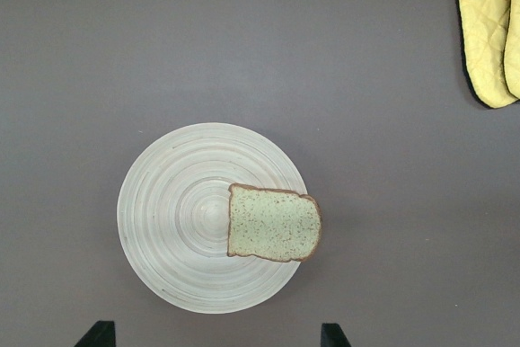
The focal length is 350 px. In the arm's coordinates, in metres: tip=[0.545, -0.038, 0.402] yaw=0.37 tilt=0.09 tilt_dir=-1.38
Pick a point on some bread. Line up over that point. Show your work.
Bread: pixel (273, 223)
Going straight down, the gripper lands at: (238, 195)
Offset right in the image: about 0.052 m
Offset up in the image: about -0.040 m
Image right, in the arm's axes = (cos(yaw), sin(yaw)) = (cos(0.37), sin(0.37)) = (0.932, 0.362)
Image up, in the arm's axes = (-sin(yaw), cos(yaw)) = (-0.362, 0.932)
Move = offset right * image right + offset up * image up = 0.052 * (0.932, 0.362) + (-0.040) * (-0.362, 0.932) = (0.063, -0.018) m
Goal = tip + move = (0.545, -0.038) + (0.063, -0.018) = (0.608, -0.056) m
Length of the move = sqrt(0.063^2 + (-0.018)^2) = 0.066 m
Lined up before the move (within 0.02 m)? 0.066 >= 0.02, so no
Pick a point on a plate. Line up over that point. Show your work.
Plate: pixel (173, 194)
Going straight down, the gripper lands at: (238, 195)
Offset right in the image: about -0.103 m
Offset up in the image: about 0.002 m
Image right, in the arm's axes = (cos(yaw), sin(yaw)) = (cos(0.37), sin(0.37)) = (0.932, 0.362)
Image up, in the arm's axes = (-sin(yaw), cos(yaw)) = (-0.362, 0.932)
Move = offset right * image right + offset up * image up = -0.103 * (0.932, 0.362) + 0.002 * (-0.362, 0.932) = (-0.097, -0.035) m
Goal = tip + move = (0.545, -0.038) + (-0.097, -0.035) = (0.448, -0.073) m
Length of the move = sqrt((-0.097)^2 + (-0.035)^2) = 0.103 m
Lined up before the move (within 0.02 m)? 0.103 >= 0.02, so no
